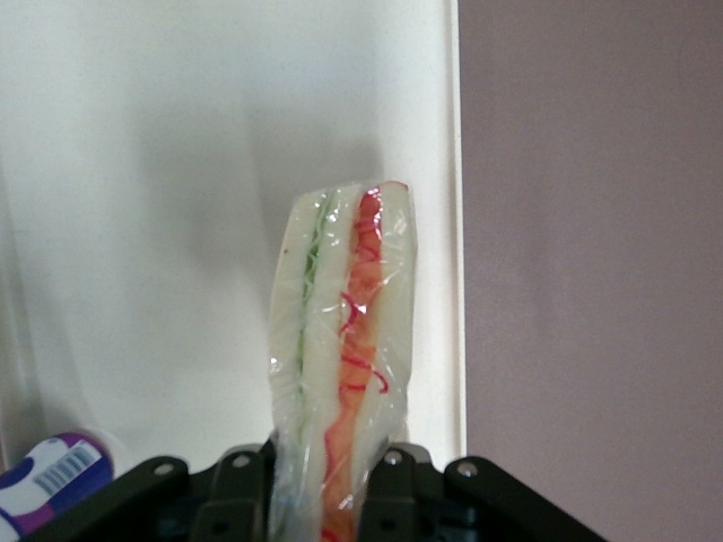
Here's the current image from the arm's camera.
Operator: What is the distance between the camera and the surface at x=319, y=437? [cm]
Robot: 12.1 cm
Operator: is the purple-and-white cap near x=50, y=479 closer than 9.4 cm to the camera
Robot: Nope
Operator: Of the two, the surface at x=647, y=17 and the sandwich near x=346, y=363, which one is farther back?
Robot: The surface at x=647, y=17
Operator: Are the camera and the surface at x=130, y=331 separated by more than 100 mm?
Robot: Yep
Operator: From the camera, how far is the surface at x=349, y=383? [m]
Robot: 0.126 m
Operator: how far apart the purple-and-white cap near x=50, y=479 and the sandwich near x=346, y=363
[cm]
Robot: 20.1 cm
